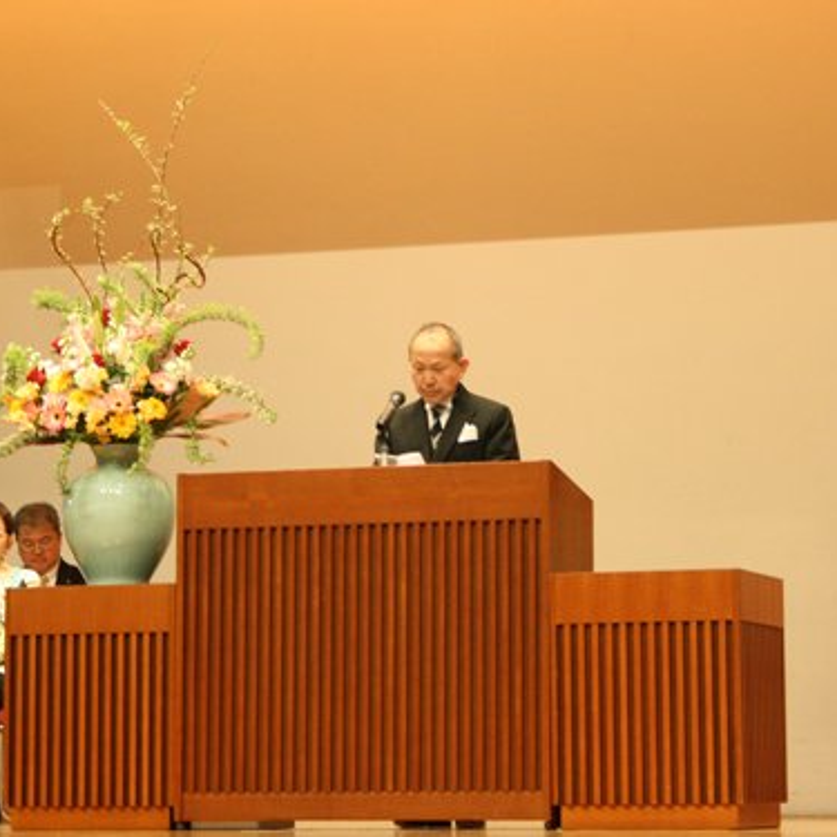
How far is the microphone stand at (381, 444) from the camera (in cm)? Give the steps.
Edge pixels: (382, 416), (381, 466)
Actual size ≈ 10.9 cm
Apparent size = √((382 - 381)² + (466 - 416)²) = 50 px
Focal length ≈ 3080 px
Depth = focal length · actual size / apparent size = 3080 · 10.9 / 50 = 671.4 cm
